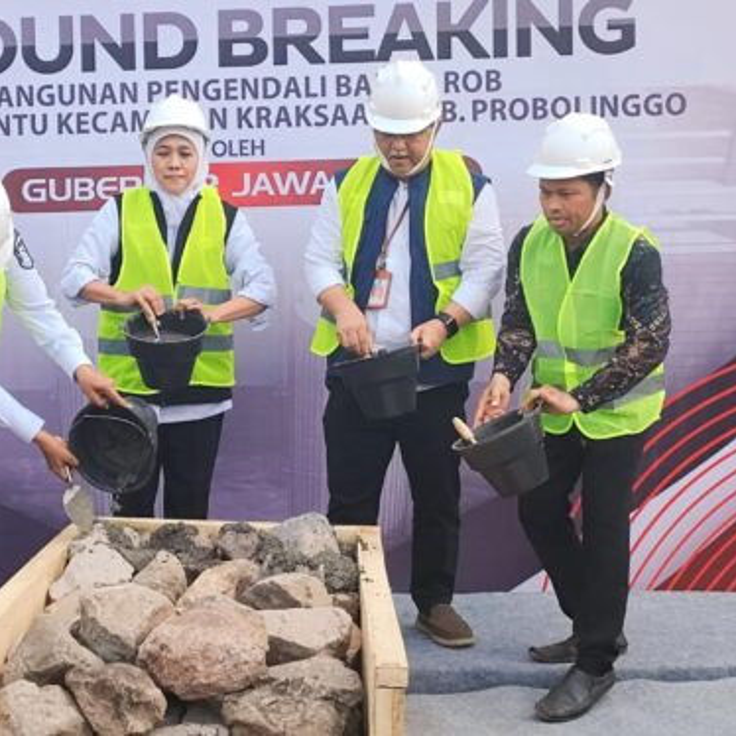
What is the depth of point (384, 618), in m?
2.465
